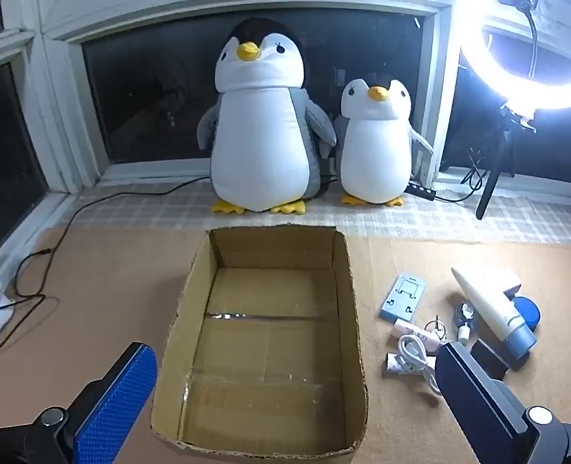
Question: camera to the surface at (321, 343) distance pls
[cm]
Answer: Depth: 33.4 cm.

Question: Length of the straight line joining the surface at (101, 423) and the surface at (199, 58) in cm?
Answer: Just about 58.9 cm.

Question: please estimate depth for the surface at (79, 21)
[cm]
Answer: Close to 41.2 cm.

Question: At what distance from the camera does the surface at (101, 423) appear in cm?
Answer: Close to 6.5 cm.

